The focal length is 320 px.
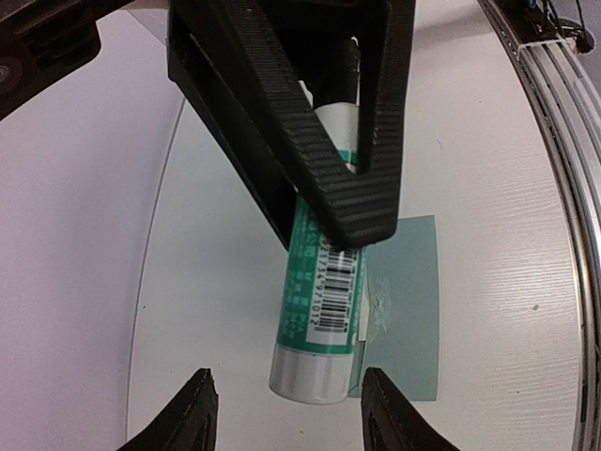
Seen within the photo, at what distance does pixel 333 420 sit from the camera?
0.335m

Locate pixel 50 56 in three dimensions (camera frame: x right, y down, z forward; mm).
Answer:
(-70, -47, 66)

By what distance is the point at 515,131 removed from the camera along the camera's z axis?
347 millimetres

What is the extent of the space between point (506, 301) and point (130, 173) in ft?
2.292

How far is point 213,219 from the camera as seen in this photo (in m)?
0.545

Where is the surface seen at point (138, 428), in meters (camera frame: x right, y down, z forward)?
(-0.290, 0.395, 0.467)

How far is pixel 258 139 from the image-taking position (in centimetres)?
8.9

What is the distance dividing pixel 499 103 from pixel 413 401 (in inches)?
16.07

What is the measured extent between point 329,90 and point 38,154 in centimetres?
57.5

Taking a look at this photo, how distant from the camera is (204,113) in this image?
0.091 m

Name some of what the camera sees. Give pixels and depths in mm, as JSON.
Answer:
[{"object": "green glue stick", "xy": [319, 301], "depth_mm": 68}]

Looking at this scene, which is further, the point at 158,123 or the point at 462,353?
the point at 158,123

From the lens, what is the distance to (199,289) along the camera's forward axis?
19.89 inches

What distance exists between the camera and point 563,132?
0.300 m

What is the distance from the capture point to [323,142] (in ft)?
0.210

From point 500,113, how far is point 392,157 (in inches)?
16.58

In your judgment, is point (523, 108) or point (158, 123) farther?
point (158, 123)

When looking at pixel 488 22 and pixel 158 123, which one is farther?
pixel 158 123
